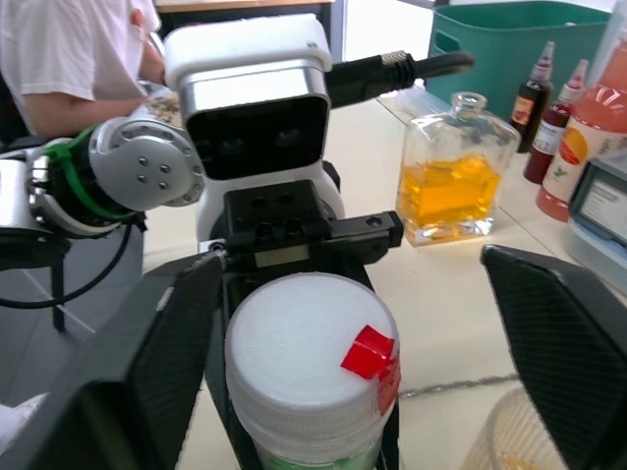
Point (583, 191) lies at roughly 372 millimeters from the camera.
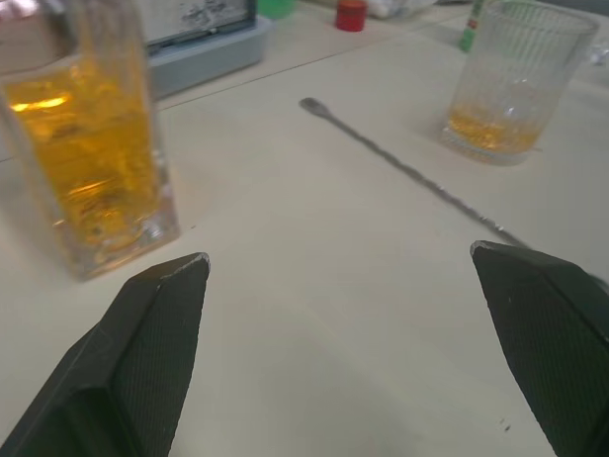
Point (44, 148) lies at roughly 140 millimeters from the camera.
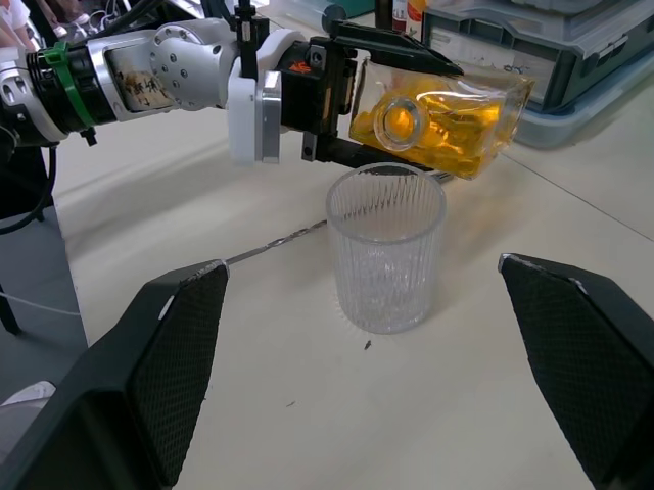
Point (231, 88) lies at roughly 215 millimeters from the camera.
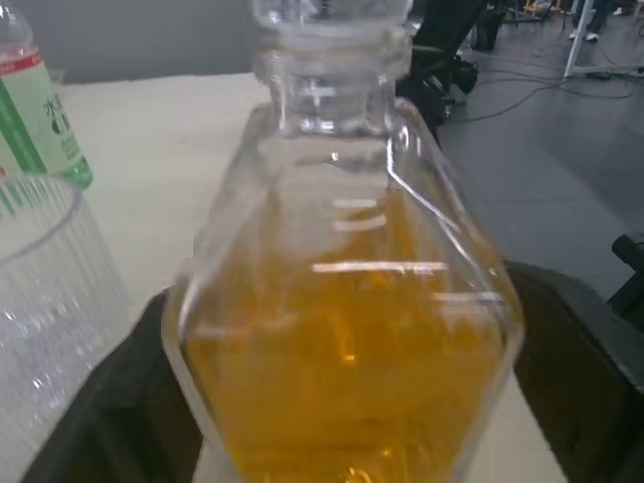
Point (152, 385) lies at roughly 61 millimeters from the camera.
